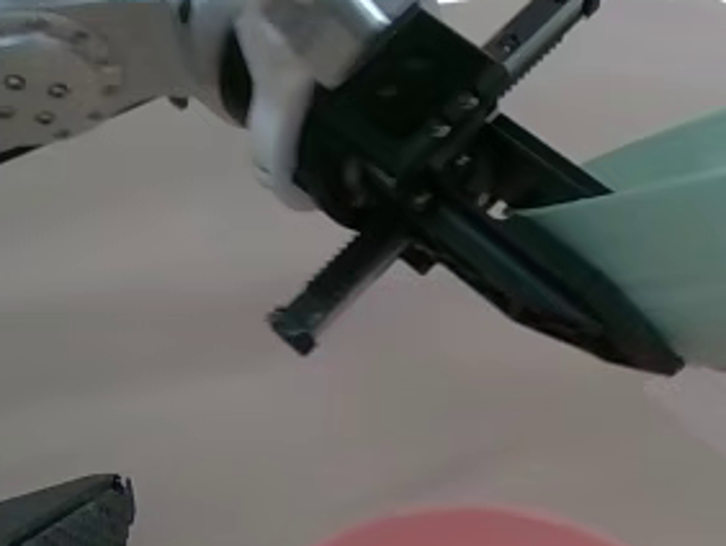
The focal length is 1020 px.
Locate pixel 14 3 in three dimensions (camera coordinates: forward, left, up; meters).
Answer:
(0.270, 0.089, 0.068)

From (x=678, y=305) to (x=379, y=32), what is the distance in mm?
95

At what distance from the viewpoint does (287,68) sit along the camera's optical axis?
253 millimetres

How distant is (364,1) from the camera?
0.755 feet

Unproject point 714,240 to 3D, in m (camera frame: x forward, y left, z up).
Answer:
(0.224, -0.078, 0.007)

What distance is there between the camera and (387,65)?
0.239 metres

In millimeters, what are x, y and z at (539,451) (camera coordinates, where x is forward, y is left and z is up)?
(396, -70, -71)

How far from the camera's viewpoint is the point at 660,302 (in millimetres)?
245

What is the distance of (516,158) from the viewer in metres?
0.263

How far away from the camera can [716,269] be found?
0.229m

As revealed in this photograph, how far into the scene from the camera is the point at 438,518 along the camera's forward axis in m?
0.302

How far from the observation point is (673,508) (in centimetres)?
37.1

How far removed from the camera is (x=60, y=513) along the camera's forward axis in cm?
8.6

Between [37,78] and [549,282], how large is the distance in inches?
5.87
